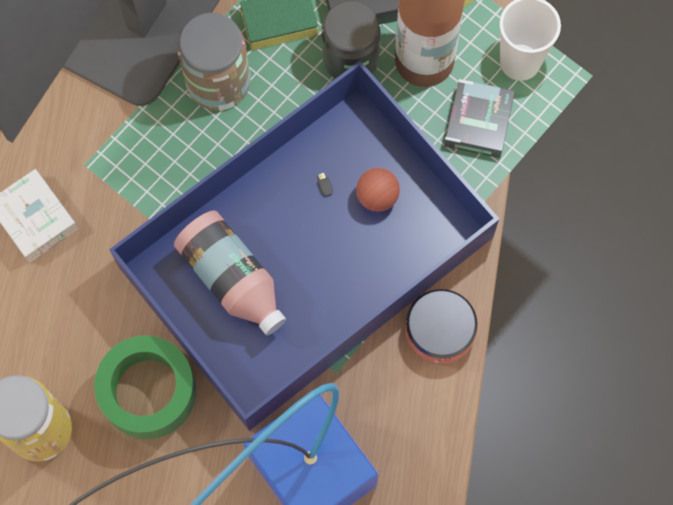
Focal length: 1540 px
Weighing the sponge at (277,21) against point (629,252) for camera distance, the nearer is the sponge at (277,21).
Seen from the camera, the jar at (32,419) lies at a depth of 1.68 m.
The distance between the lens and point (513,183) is 2.65 m.
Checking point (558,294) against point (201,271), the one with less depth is point (201,271).
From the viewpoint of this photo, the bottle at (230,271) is 1.80 m away.
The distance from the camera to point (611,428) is 2.53 m.
